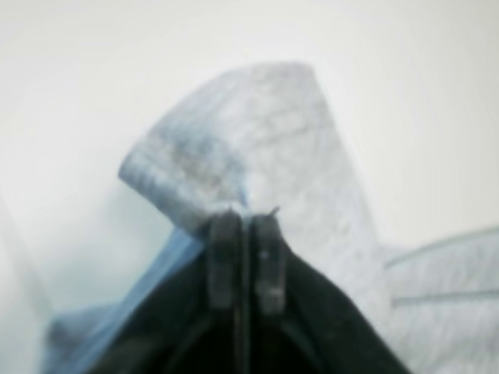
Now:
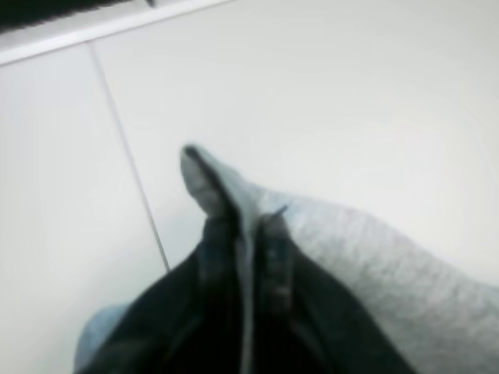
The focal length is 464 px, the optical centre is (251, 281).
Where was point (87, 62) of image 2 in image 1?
out of view
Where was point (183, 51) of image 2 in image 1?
out of view
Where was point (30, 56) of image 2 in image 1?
out of view
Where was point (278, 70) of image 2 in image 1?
out of view
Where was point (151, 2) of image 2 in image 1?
out of view
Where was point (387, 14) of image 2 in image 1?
out of view
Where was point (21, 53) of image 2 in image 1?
out of view
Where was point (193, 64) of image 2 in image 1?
out of view
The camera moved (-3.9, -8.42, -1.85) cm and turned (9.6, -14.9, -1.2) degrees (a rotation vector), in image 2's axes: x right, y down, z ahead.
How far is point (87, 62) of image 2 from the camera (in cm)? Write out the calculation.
Match in image 1: out of view, so can't triangulate
Depth ≈ 30.1 cm
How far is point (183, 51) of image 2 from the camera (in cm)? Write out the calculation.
Match in image 1: out of view, so can't triangulate
Depth ≈ 30.6 cm
